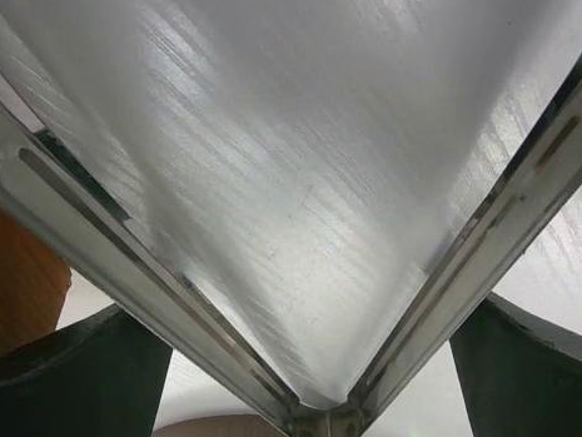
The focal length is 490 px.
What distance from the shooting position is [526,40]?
0.094 metres

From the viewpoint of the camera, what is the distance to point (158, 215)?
0.128 m

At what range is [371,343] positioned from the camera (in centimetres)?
18.2

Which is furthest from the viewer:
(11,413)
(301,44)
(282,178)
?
(282,178)

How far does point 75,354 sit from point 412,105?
8.3 cm

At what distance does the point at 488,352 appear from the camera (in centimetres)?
10.9

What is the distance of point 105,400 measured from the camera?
0.325 feet

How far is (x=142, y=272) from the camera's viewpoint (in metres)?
0.095

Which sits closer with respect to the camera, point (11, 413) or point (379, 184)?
point (11, 413)

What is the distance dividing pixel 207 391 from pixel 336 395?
57mm

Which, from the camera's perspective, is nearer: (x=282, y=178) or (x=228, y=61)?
(x=228, y=61)

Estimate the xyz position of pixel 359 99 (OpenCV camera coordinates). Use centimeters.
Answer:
(1.5, -2.5, 10.4)

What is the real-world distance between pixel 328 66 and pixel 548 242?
0.089 m

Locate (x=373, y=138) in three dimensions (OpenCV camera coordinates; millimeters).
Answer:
(19, -18, 111)

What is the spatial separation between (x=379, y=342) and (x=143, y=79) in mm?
127

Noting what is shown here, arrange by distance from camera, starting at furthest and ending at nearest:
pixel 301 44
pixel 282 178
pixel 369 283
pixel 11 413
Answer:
pixel 369 283
pixel 282 178
pixel 301 44
pixel 11 413

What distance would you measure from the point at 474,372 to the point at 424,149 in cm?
5.6

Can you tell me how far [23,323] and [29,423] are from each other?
0.049 m

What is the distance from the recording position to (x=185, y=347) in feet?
0.370

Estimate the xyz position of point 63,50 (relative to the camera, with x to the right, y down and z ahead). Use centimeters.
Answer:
(-4.3, -3.2, 9.5)

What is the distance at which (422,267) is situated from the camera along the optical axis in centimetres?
14.7

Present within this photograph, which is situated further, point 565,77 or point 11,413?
point 565,77

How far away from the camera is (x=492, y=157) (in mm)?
116
